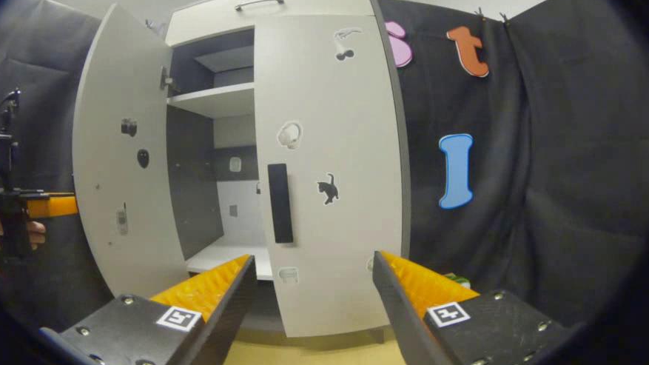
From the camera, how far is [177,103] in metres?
0.461

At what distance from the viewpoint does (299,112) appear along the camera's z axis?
0.415 metres

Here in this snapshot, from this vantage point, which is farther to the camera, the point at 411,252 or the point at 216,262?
the point at 411,252

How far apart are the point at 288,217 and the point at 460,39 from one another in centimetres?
102.0

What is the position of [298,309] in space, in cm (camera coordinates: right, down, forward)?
(-5.4, 33.5, 47.1)

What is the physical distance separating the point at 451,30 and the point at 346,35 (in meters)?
0.692

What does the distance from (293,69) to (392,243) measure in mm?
432

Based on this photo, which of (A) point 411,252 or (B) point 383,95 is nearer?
(B) point 383,95

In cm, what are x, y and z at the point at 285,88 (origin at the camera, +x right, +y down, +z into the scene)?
(-7.3, -20.0, 40.9)

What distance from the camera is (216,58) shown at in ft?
1.760

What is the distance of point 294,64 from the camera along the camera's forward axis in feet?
1.321

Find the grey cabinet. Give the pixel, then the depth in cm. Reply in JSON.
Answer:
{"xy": [270, 5], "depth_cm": 38.7}

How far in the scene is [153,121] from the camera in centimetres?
38.2

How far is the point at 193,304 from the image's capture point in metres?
0.083

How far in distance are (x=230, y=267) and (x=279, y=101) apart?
0.368 meters

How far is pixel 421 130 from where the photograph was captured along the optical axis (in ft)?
2.541

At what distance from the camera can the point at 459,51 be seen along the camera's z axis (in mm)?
710
